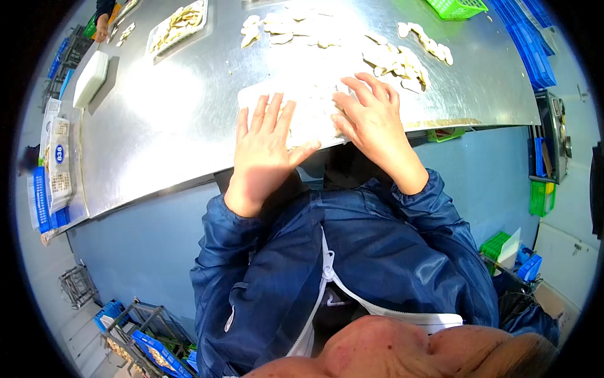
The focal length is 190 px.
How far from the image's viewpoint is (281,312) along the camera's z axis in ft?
0.407

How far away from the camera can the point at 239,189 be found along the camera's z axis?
264 mm

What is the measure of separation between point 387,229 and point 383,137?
0.418 ft

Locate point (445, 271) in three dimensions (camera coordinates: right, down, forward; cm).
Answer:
(14.1, 8.6, 15.7)

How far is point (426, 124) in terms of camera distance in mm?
335

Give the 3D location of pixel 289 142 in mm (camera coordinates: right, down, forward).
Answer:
(-42, -84, 333)

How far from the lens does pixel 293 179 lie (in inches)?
18.35

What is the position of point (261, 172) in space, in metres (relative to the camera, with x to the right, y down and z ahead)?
(-0.073, -0.024, 0.265)

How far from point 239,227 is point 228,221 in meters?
0.019

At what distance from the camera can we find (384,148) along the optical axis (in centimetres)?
25.7

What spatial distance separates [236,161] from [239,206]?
0.071 m

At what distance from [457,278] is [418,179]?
6.43 inches

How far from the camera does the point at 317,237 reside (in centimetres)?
21.8

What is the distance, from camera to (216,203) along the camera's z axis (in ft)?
0.922

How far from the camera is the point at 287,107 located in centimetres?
30.0

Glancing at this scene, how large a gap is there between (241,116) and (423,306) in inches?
13.66

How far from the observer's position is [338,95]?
28.5 centimetres
